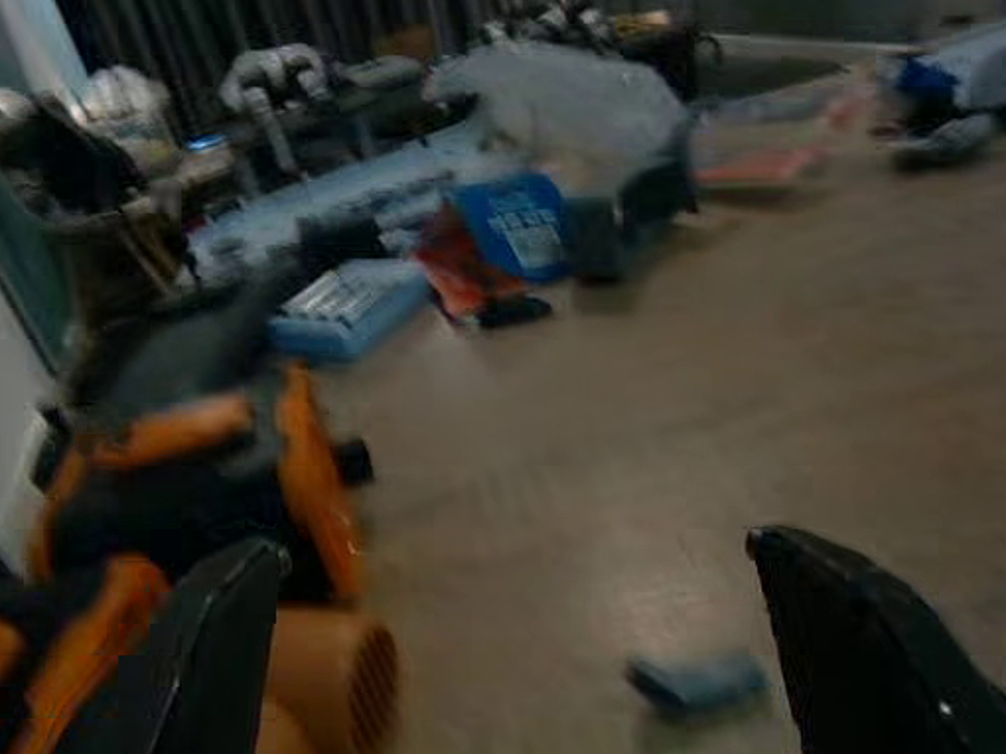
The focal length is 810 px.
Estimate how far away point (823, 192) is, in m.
0.47
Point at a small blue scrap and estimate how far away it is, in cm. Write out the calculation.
Location: (695, 681)
Endpoints: (634, 689), (770, 683)
Apparent span = √((770 - 634)² + (689 - 683)²) = 136 px
Actual span ≈ 3.6 cm
Distance = focal length · actual span / apparent span = 810 · 3.6 / 136 = 21.4 cm
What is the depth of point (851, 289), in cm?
36.8
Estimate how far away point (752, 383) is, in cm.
32.6
